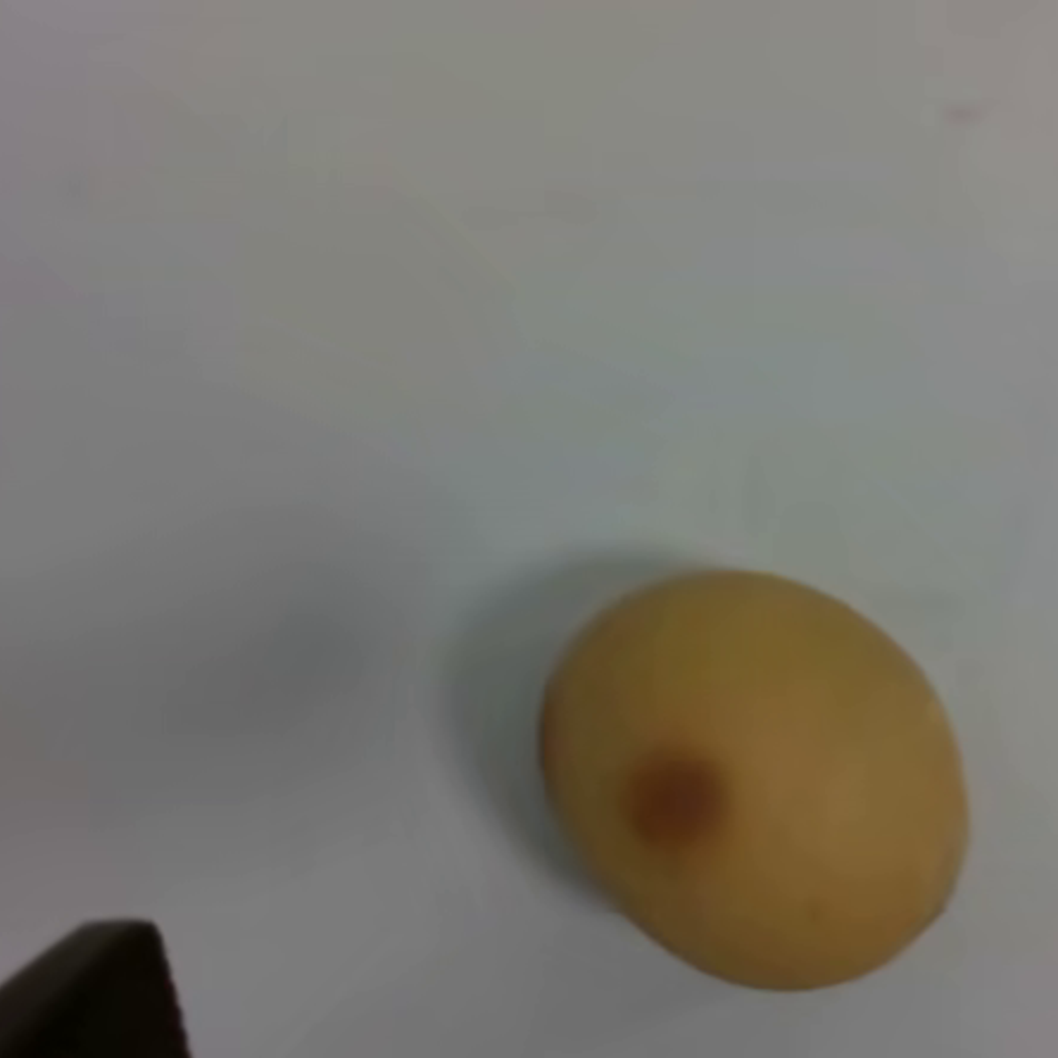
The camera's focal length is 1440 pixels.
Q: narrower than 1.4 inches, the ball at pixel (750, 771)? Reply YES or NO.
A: NO
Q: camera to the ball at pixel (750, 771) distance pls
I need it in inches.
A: 9.2 inches, roughly.
